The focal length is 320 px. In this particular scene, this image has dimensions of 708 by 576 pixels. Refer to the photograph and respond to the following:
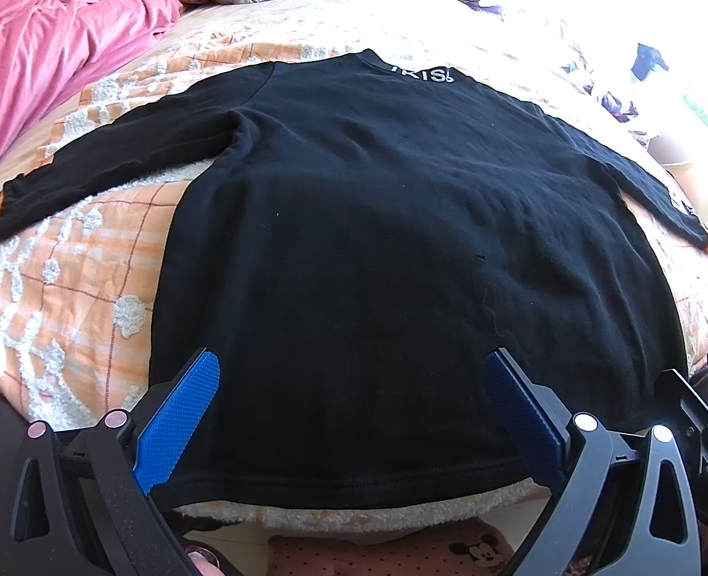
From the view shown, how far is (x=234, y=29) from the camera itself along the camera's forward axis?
1.417ft

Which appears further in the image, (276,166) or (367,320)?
(276,166)

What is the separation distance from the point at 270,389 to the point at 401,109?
11.03 inches

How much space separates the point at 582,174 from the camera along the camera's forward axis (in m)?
0.269

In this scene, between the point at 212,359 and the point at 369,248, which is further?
the point at 369,248

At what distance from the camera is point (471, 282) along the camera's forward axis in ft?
0.601

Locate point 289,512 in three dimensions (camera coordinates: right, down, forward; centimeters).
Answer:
(-2.8, 10.2, 11.9)

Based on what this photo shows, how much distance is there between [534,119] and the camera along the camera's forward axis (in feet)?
1.069

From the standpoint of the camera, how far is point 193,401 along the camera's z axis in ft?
0.306

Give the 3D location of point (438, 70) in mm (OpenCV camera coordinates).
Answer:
(116, -288, 352)

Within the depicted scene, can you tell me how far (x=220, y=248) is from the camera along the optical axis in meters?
0.172

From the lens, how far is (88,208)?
0.191 meters

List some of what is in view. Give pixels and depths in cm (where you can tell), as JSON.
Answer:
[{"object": "black long-sleeved shirt", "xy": [375, 223], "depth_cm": 19.4}, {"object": "pink blanket", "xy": [22, 86]}]

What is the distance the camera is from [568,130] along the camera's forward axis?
13.05 inches

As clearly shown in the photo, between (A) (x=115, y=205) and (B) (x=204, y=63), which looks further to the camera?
(B) (x=204, y=63)

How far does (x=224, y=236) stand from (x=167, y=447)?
129 millimetres

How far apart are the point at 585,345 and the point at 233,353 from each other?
216mm

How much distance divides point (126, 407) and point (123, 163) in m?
0.201
